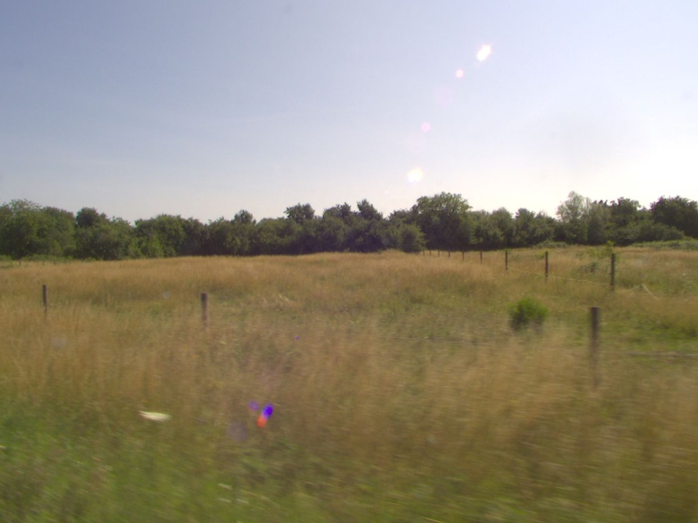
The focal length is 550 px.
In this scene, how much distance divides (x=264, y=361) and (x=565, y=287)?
17.3 m

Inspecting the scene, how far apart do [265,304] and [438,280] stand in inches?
438

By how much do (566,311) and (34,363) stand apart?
1567 cm

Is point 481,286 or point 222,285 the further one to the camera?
point 222,285

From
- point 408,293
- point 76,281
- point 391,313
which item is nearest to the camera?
point 391,313

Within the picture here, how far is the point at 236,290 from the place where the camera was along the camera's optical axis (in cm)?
2599

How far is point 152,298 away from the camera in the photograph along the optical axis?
25.1 meters

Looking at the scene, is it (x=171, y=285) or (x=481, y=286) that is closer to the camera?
(x=481, y=286)

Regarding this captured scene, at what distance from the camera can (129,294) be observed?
25.2m

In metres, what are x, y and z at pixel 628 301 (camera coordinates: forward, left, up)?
(17.35, -8.67, -1.19)

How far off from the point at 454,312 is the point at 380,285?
9265mm

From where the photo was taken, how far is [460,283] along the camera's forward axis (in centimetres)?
2655

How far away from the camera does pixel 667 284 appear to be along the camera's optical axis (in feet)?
77.3

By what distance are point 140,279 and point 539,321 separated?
69.1 feet

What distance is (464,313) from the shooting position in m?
17.4

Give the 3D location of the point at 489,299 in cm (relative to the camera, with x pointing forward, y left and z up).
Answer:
(2264, -573, -148)

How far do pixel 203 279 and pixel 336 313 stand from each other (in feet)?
48.1

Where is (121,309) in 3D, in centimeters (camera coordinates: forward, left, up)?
(2158, 896, -180)

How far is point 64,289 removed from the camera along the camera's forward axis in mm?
28603

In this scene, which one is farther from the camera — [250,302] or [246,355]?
[250,302]

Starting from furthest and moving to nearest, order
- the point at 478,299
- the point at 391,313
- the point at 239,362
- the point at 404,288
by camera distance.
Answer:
1. the point at 404,288
2. the point at 478,299
3. the point at 391,313
4. the point at 239,362

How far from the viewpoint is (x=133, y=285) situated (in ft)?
92.6

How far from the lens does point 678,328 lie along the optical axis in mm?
13821
